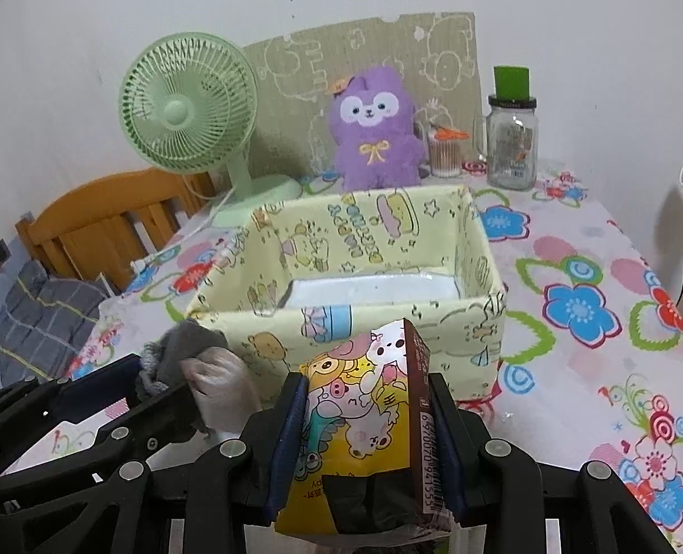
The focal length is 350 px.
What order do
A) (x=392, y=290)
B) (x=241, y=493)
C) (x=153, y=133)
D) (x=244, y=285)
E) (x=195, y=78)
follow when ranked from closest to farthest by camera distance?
(x=241, y=493) < (x=244, y=285) < (x=392, y=290) < (x=195, y=78) < (x=153, y=133)

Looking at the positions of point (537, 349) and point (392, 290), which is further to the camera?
point (392, 290)

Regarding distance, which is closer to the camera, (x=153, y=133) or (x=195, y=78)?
(x=195, y=78)

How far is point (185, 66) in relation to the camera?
35.3 cm

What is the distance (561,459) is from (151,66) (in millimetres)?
596

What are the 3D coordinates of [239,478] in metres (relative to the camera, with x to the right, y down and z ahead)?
(-0.025, 0.046, 0.068)

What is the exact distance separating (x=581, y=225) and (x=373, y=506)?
42.8 centimetres

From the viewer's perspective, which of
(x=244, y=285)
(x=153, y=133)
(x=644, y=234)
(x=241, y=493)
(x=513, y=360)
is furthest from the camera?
(x=644, y=234)

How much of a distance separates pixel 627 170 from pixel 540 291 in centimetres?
49.0

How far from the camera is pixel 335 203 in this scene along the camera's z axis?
0.987 ft

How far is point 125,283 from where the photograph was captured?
913 millimetres

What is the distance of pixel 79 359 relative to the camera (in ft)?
1.14

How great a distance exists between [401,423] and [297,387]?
36 mm

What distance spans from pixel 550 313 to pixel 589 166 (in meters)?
0.46

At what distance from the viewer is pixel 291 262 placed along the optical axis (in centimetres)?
34.4

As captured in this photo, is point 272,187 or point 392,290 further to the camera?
point 272,187

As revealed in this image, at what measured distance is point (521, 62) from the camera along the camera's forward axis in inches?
17.44

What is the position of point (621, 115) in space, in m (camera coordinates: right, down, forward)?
(0.512, -0.315, 0.431)

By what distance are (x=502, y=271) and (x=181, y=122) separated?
16.96 inches

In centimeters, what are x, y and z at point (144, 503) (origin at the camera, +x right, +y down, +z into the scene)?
(-4.4, 4.8, 5.4)

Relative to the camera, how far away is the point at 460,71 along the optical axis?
0.48 metres

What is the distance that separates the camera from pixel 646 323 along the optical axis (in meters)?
0.22

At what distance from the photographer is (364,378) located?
0.355 feet
